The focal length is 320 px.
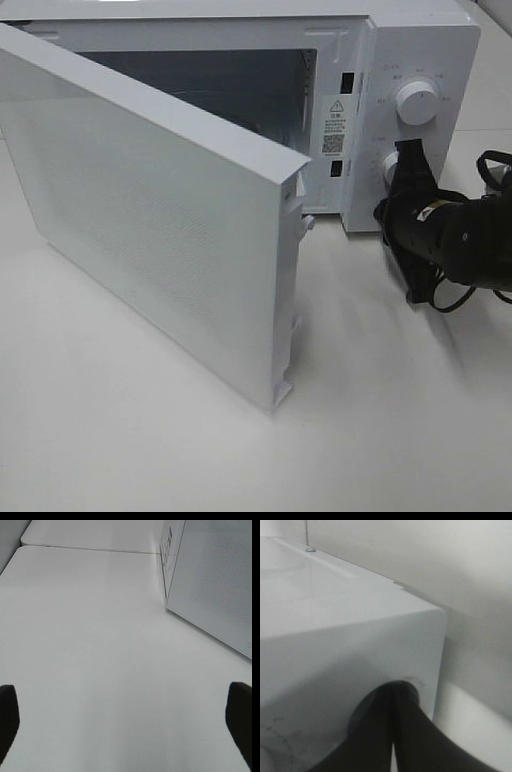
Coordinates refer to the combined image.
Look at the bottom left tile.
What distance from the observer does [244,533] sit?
0.339 meters

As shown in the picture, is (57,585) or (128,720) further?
(57,585)

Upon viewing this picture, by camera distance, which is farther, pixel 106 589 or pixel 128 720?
pixel 106 589

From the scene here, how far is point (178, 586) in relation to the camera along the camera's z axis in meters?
0.471

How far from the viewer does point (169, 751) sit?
1.127ft

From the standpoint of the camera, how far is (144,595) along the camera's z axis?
552mm

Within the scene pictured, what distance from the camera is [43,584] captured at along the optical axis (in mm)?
556

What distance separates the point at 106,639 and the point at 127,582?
0.511 ft

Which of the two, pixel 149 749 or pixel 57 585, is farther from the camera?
pixel 57 585

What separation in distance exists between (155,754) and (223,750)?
75mm

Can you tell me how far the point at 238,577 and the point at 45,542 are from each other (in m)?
0.436

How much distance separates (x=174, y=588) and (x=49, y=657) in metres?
0.211

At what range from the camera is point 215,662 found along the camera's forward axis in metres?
0.443

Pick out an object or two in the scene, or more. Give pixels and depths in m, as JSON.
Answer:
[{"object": "bare tabletop", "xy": [93, 651], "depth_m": 0.446}]

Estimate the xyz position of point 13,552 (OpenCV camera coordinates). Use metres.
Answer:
(-0.223, -0.185, 0.638)

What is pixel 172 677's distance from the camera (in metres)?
0.420

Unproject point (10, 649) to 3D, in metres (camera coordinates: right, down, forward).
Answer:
(-0.158, 0.005, 0.439)

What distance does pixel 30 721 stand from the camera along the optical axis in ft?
1.185
